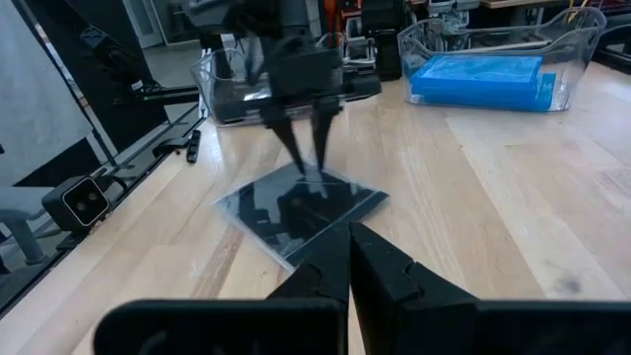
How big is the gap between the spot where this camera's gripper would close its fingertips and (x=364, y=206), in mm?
216

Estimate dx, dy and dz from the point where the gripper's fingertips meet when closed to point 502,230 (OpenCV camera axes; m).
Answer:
(0.143, 0.023, 0.158)

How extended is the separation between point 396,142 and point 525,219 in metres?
0.19

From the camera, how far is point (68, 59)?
7.326 feet

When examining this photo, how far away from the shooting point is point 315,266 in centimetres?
7.2

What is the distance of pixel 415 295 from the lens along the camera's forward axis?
6.0 cm

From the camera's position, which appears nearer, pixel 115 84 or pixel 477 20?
pixel 115 84

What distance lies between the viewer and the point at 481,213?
0.947 feet

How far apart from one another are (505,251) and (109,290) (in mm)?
327

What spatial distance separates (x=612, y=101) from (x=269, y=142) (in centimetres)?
48.5

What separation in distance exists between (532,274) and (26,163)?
8.269ft

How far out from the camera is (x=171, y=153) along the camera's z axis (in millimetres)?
497

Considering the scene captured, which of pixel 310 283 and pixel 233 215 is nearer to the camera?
pixel 310 283

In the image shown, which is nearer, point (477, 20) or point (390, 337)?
point (390, 337)

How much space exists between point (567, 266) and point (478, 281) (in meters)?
0.07

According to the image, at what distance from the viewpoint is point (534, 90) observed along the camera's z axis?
0.43 meters

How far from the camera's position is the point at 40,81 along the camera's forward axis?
202.9 cm

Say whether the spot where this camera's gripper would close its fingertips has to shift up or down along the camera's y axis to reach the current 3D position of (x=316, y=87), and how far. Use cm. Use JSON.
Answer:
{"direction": "up", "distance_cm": 10.4}

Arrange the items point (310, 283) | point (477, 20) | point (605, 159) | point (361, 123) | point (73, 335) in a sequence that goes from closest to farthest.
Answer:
1. point (310, 283)
2. point (73, 335)
3. point (605, 159)
4. point (361, 123)
5. point (477, 20)

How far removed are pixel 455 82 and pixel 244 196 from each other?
0.35 meters

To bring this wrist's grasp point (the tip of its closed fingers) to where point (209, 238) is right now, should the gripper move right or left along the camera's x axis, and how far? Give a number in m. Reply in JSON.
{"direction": "left", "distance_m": 0.117}

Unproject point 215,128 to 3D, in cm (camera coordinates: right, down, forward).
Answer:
(-18.1, -9.1, 56.2)

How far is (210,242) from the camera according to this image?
0.31 m

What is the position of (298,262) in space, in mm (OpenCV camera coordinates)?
(-17, 69, 270)

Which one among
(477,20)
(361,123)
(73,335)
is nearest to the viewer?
(73,335)

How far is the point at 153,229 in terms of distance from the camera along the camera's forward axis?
1.112 ft

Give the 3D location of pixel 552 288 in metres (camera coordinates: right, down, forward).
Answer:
(0.157, 0.073, 0.215)
